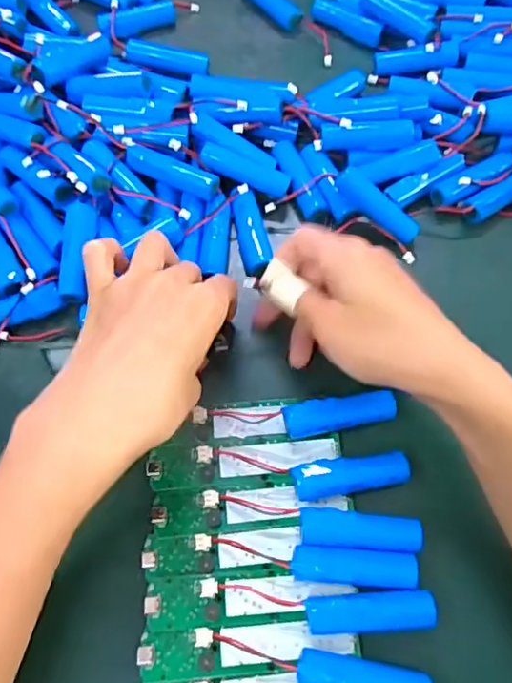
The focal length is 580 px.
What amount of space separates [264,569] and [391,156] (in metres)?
0.290

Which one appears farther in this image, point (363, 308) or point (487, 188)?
point (487, 188)

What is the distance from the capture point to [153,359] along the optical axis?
0.282 metres

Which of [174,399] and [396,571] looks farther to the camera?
[396,571]

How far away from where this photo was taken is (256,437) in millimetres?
356

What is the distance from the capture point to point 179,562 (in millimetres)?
329

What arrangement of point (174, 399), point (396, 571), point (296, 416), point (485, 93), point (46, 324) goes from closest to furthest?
1. point (174, 399)
2. point (396, 571)
3. point (296, 416)
4. point (46, 324)
5. point (485, 93)

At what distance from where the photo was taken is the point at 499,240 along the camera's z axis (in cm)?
41.1

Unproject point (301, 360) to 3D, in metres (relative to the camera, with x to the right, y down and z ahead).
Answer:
(0.028, 0.011, 0.358)

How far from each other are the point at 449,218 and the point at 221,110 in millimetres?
187

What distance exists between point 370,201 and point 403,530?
0.217 meters

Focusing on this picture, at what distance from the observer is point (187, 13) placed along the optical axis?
0.506m

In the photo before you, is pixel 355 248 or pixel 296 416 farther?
pixel 296 416

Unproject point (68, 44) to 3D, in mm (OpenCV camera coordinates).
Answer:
(-144, -227, 434)

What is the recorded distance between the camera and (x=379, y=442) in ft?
1.163

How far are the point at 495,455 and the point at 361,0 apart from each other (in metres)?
0.401

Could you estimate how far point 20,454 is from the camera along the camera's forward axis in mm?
261

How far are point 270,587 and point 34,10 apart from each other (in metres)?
0.486

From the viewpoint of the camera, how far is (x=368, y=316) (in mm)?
293

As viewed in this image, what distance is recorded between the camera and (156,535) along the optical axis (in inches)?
13.13

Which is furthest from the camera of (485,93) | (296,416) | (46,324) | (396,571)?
(485,93)

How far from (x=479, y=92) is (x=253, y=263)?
0.774ft

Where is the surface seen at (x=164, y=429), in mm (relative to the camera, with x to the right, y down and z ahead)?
(-44, 42, 279)
